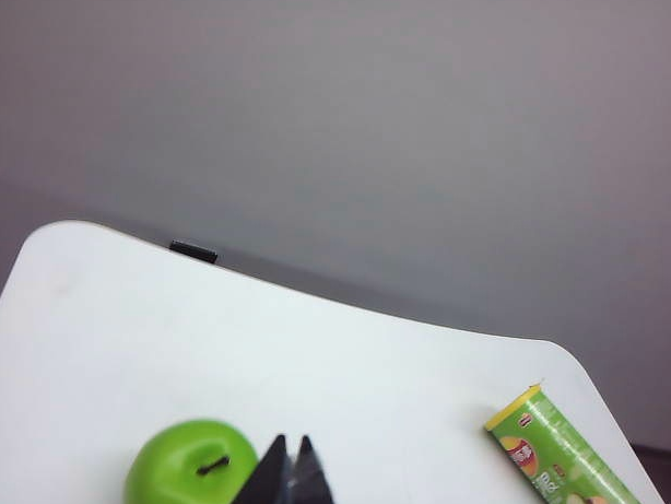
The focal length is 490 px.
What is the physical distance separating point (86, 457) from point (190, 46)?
54.5 centimetres

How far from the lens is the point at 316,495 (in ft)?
0.257

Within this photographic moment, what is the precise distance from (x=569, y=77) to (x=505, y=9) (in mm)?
168

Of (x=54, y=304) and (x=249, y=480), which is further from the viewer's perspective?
(x=54, y=304)

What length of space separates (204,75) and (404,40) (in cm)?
28.8

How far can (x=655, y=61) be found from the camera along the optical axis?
77.9 centimetres

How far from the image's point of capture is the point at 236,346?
45.1cm

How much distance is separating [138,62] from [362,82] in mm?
315

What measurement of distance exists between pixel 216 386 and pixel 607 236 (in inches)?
36.79

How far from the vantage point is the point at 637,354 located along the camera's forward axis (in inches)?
55.27

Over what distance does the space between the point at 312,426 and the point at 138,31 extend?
1.812 ft

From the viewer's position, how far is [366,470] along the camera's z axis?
0.422 meters

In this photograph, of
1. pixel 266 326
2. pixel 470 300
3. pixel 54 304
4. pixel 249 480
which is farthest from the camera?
pixel 470 300

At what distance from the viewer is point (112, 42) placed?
2.182 ft

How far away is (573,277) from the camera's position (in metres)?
1.132

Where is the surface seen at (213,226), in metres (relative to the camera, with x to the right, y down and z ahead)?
(-0.221, -0.046, 0.904)

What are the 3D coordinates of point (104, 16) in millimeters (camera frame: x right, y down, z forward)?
(-296, -301, 643)

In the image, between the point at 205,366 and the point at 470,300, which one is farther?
the point at 470,300

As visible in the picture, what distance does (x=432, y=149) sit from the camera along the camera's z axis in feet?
2.763

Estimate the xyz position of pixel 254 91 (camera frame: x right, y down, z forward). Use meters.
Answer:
(-0.120, -0.236, 0.734)

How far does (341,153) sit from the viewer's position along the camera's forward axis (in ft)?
2.710

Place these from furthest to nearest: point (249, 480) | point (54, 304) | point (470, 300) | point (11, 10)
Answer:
point (470, 300), point (11, 10), point (54, 304), point (249, 480)

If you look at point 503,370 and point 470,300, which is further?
point 470,300
